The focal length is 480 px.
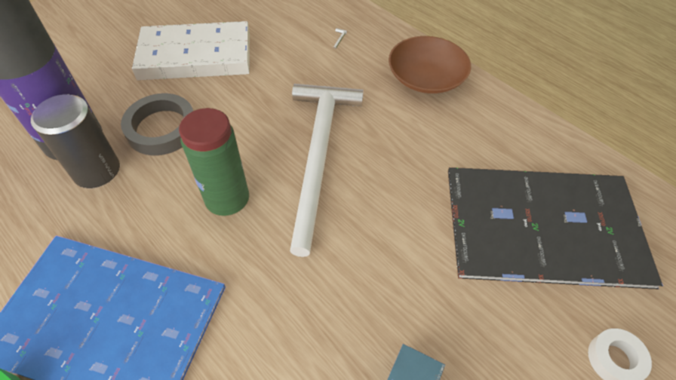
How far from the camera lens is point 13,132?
2.405 feet

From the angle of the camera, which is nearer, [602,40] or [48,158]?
[48,158]

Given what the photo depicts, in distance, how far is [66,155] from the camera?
0.610m

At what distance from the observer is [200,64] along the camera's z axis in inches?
31.00

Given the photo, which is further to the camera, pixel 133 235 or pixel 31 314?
pixel 133 235

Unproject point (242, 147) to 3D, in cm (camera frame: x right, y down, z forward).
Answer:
(-14.2, -6.4, 72.1)

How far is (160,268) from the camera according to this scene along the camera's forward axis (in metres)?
0.595

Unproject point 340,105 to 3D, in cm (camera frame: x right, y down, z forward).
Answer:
(0.4, -13.6, 77.4)

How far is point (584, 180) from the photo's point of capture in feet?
2.229

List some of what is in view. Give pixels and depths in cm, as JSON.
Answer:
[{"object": "jar", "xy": [214, 160], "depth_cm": 55.1}, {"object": "hammer", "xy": [317, 155], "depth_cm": 68.0}, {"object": "book", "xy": [548, 229], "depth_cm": 63.3}]

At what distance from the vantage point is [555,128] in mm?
749

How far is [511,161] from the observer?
2.331 ft

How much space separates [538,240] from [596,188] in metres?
0.131

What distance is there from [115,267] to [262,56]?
43.4 centimetres

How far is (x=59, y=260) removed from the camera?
59.9cm

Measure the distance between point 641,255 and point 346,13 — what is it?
2.069 feet

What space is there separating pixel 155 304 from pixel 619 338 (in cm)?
53.3
